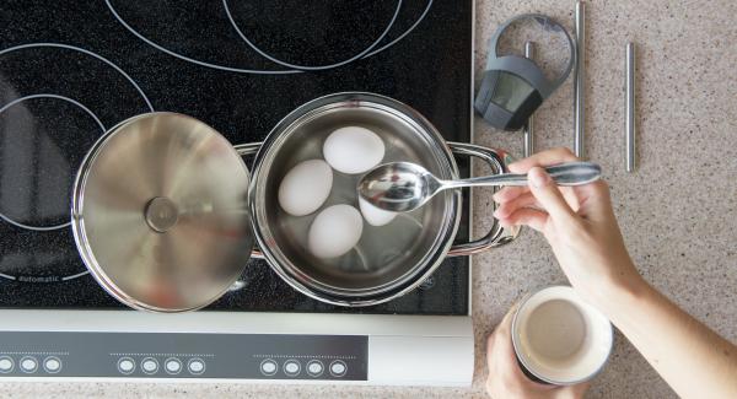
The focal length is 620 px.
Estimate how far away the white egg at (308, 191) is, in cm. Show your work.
Opposite edges: (305, 160), (305, 215)
Actual size ≈ 6.2 cm
Size in the image = 215 - 160 = 55 px
Distance from the camera = focal length · actual size / size in the image = 620 · 6.2 / 55 = 69.9 cm
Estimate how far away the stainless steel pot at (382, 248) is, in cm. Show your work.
Opposite edges: (253, 229), (517, 231)
Actual size ≈ 28.8 cm
Size in the image = √((517 - 253)² + (231 - 229)²) = 264 px
Distance from the camera = focal length · actual size / size in the image = 620 · 28.8 / 264 = 67.6 cm
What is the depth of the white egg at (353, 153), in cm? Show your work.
Opposite edges: (322, 150), (385, 150)
Actual size ≈ 7.1 cm
Size in the image = 385 - 322 = 63 px
Distance from the camera = focal length · actual size / size in the image = 620 · 7.1 / 63 = 69.9 cm
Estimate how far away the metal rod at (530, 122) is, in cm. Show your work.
Opposite edges: (528, 40), (528, 157)
Actual size ≈ 14.3 cm
Size in the image = 157 - 40 = 117 px
Distance from the camera = focal length · actual size / size in the image = 620 · 14.3 / 117 = 75.8 cm
